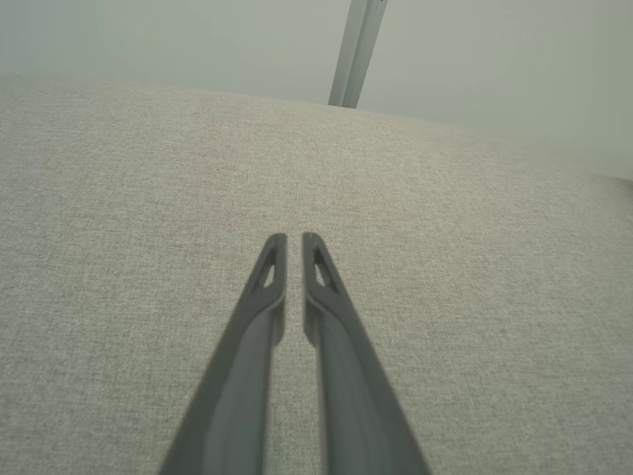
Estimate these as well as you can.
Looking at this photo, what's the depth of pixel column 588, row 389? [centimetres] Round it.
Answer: 19
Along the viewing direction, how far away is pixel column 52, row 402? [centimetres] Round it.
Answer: 13
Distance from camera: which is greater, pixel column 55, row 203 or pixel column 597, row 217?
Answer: pixel column 597, row 217
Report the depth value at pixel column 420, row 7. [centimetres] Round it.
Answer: 63
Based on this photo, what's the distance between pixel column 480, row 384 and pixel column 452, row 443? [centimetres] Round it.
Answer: 4
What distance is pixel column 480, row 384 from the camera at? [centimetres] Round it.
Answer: 18
